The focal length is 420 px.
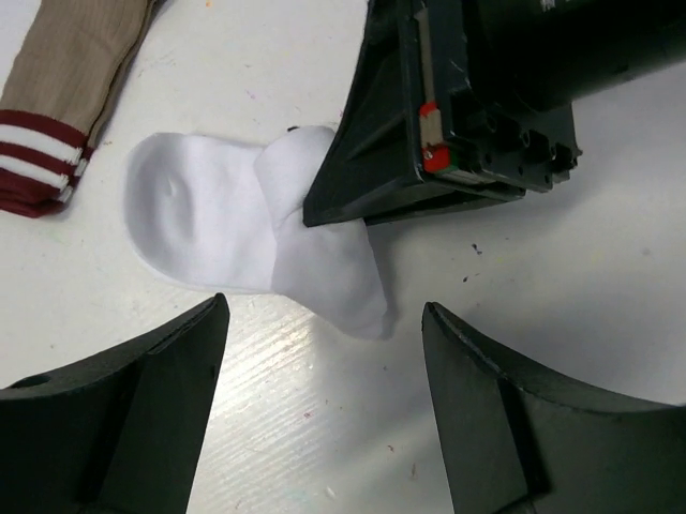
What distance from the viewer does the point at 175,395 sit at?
103 mm

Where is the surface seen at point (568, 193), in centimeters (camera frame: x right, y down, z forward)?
(11.0, -3.2, 20.2)

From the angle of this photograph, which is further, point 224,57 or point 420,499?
point 224,57

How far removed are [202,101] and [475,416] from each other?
233 millimetres

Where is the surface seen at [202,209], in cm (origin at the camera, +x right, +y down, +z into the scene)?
(-7.8, -2.8, 23.4)

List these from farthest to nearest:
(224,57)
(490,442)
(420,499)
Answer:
(224,57)
(420,499)
(490,442)

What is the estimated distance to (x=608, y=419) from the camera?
0.046 m

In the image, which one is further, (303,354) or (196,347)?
(303,354)

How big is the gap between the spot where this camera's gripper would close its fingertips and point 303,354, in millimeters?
70

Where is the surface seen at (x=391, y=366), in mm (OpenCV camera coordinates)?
(24, 52, 203)

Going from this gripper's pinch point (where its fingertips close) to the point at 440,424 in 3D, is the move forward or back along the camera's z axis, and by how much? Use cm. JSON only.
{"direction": "back", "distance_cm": 2.5}

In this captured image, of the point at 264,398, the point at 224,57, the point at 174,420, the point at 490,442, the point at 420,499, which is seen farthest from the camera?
the point at 224,57

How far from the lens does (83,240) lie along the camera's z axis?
246 millimetres

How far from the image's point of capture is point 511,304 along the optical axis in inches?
7.80

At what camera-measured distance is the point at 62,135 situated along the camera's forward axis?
0.825 ft

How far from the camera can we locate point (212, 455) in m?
0.210

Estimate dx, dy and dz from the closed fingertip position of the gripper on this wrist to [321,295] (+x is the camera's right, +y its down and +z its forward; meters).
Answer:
(-0.002, -0.003, 0.022)

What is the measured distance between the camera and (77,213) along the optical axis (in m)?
0.251

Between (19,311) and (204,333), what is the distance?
7.61 inches

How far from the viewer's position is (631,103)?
20.4 cm

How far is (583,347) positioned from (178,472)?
0.570ft

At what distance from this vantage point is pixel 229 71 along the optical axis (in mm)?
249

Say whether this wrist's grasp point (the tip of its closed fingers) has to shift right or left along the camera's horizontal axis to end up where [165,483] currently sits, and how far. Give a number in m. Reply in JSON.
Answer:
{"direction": "left", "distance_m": 0.036}

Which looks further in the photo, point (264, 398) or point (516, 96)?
point (264, 398)

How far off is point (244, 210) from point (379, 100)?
0.355 ft

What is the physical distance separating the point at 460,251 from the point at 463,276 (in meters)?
0.013

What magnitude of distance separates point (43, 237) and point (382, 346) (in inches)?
8.41
